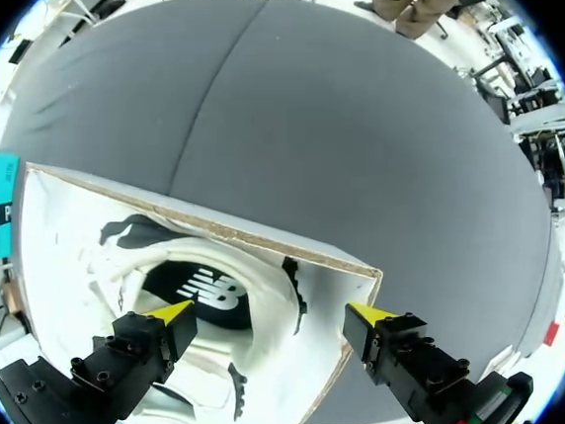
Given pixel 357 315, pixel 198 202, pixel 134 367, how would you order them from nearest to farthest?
1. pixel 134 367
2. pixel 357 315
3. pixel 198 202

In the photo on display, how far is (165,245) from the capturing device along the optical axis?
0.109 m

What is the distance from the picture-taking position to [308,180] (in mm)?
207

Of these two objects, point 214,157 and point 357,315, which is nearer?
point 357,315

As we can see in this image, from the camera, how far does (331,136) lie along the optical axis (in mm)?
210

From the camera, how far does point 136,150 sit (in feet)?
0.650

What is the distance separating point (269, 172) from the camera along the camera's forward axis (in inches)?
8.09

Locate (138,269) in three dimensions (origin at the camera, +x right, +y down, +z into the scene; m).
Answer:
(-0.086, 0.033, 0.100)

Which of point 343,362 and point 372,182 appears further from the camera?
point 372,182

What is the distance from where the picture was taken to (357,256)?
0.208 m

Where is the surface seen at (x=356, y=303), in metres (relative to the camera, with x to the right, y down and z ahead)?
(0.041, 0.049, 0.101)

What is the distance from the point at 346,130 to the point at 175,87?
21.2 cm

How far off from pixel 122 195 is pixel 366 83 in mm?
281

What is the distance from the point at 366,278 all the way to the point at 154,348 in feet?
0.358

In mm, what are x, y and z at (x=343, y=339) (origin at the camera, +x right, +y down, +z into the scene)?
(39, 77, 107)

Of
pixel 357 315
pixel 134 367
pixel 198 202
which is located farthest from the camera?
pixel 198 202

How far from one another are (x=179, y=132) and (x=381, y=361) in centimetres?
25.6

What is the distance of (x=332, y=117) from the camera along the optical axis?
0.211 m

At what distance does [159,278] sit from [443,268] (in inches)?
13.23

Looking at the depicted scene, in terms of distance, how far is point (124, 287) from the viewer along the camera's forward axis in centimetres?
9.7

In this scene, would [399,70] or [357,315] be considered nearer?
[357,315]

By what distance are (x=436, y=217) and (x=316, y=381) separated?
23.2 cm

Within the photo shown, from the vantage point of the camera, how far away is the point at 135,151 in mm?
198
